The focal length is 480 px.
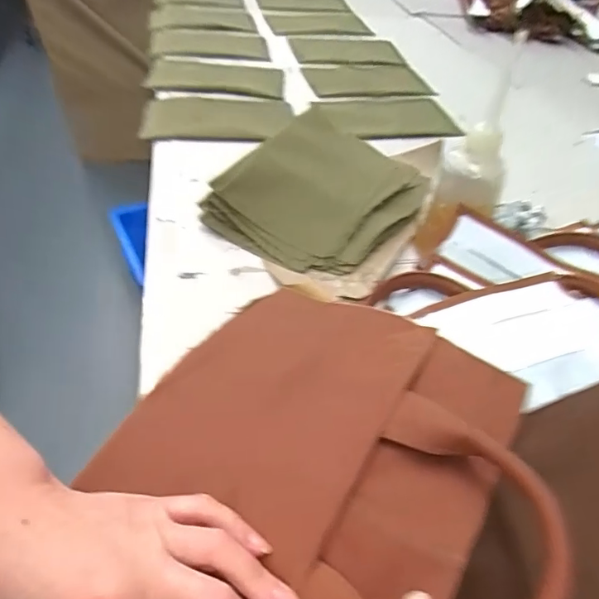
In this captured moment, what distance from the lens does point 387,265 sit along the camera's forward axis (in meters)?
0.443

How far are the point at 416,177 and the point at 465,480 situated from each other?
383mm

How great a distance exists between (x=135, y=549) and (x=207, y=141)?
0.487 m

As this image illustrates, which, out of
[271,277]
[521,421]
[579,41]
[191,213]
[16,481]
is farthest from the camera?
[579,41]

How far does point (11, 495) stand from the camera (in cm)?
23.3

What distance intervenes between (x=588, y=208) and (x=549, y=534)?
17.13 inches

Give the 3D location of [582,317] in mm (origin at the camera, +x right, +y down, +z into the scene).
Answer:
(211, 13, 349)

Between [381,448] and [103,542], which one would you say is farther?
[381,448]

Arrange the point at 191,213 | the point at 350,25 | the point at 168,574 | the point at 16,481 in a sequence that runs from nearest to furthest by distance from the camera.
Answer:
the point at 168,574 → the point at 16,481 → the point at 191,213 → the point at 350,25

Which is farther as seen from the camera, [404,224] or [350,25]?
[350,25]

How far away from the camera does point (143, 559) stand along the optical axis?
0.220 m

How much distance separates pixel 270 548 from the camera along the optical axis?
9.66 inches

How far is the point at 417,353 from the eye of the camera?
31.1 centimetres

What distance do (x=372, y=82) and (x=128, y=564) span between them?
2.489 ft

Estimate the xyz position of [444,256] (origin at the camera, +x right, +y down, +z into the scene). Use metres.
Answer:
(0.122, -0.035, 0.401)

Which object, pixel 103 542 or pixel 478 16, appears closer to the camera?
pixel 103 542

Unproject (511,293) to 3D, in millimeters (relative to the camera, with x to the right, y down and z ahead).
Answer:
(163, -4, 363)

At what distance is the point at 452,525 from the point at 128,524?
16.6 centimetres

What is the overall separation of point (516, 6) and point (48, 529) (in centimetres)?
112.8

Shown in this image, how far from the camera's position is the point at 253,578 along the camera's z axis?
22.8 centimetres

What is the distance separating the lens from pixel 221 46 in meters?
0.879

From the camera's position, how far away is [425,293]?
391 millimetres

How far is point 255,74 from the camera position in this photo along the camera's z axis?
78.2 cm
